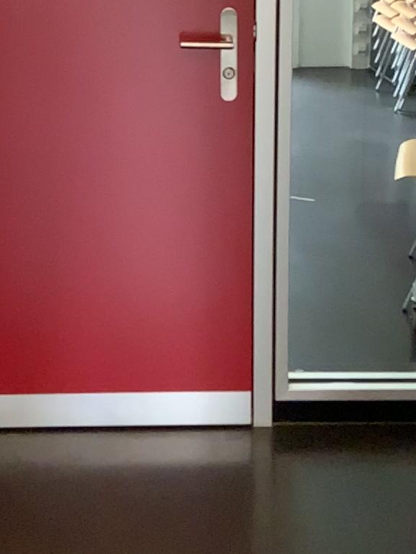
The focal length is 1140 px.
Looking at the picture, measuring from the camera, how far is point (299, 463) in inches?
118

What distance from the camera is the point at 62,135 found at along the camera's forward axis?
280 centimetres

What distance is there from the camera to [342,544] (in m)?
2.69

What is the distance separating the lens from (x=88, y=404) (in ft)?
10.0

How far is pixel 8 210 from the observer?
9.39 ft

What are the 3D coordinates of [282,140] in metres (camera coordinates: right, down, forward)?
(0.18, -0.33, 2.81)

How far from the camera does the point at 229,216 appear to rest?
2.90m

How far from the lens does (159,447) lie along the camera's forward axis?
10.0 ft

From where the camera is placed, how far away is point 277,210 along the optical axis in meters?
2.84

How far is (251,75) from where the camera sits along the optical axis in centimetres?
274
